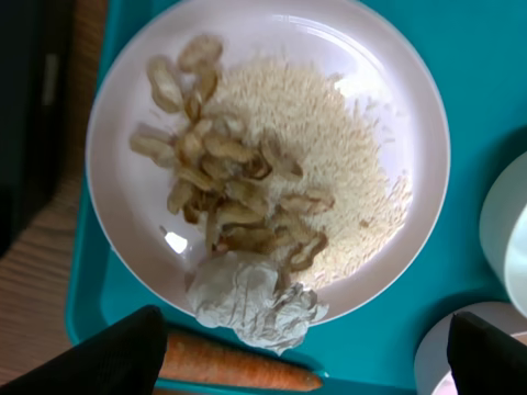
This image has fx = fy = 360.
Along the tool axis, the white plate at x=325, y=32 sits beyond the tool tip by 0.127 meters.
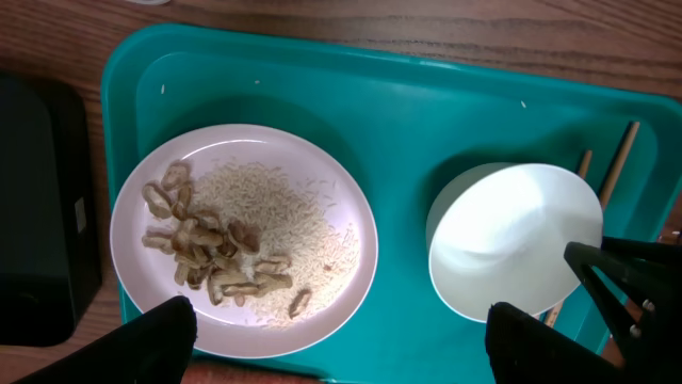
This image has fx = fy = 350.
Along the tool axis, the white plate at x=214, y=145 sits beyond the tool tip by 0.153 meters.
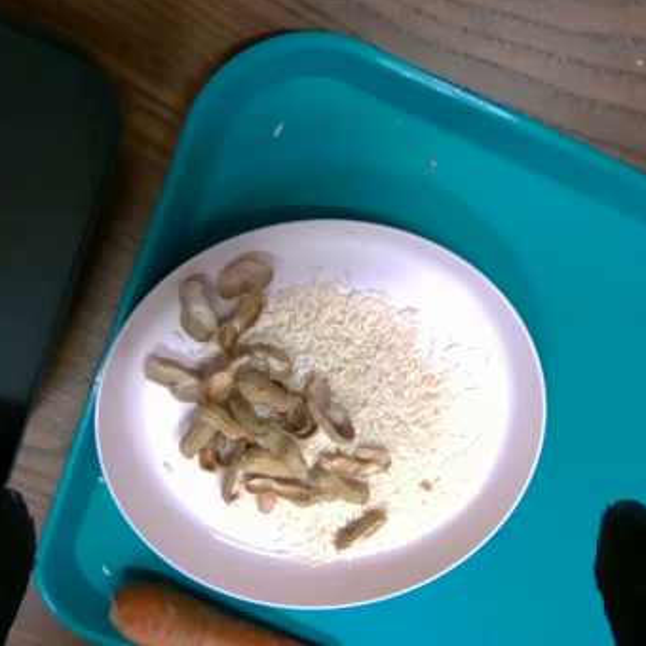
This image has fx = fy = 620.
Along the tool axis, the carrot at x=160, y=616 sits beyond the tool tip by 0.127 meters.
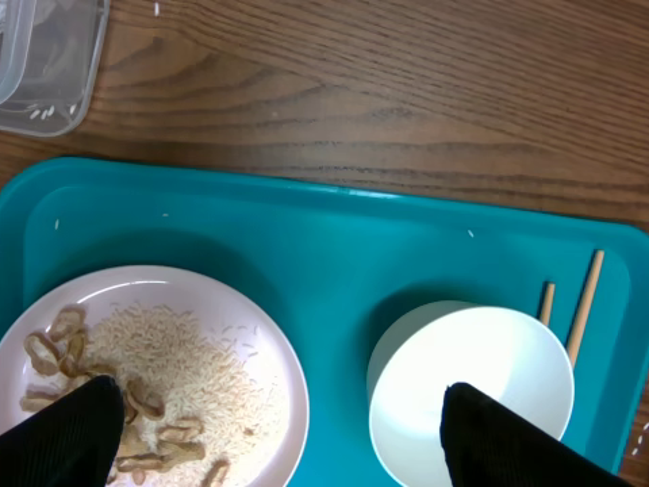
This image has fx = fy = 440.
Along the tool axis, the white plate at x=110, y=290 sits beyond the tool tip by 0.145 meters.
